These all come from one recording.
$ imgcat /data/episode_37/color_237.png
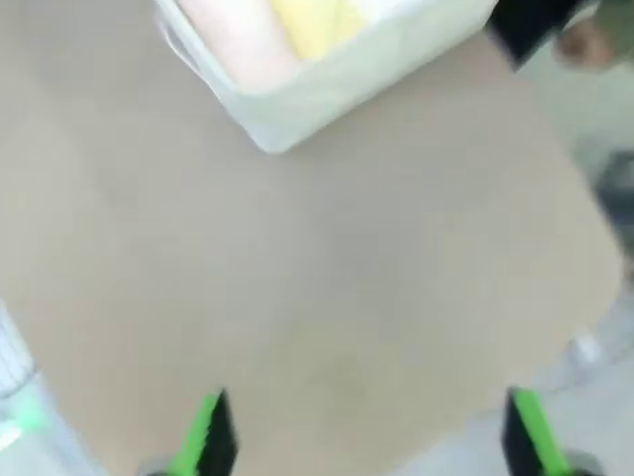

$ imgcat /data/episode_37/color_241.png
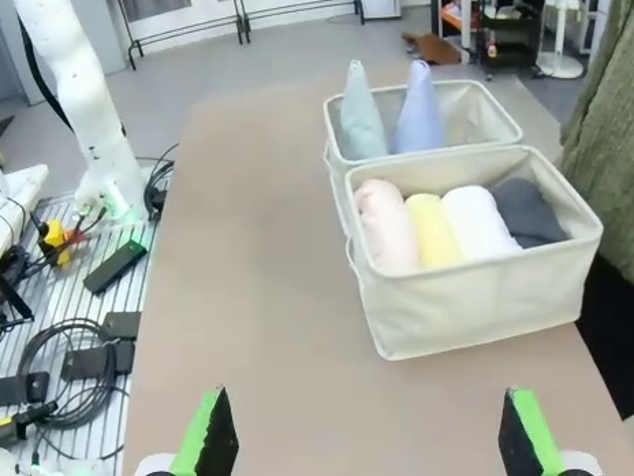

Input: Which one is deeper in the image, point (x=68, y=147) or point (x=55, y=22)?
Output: point (x=68, y=147)
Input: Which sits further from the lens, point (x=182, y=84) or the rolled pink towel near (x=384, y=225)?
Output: point (x=182, y=84)
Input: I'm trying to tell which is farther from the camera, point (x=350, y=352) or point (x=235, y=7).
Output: point (x=235, y=7)
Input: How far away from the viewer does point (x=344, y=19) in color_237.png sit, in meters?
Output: approximately 0.402 m
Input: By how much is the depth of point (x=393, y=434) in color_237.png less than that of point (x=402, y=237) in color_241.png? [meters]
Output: 0.138 m
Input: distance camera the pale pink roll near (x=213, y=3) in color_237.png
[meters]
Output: approximately 0.363 m
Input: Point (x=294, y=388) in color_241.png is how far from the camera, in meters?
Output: approximately 0.588 m
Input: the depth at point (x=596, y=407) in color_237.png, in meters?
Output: approximately 1.389 m
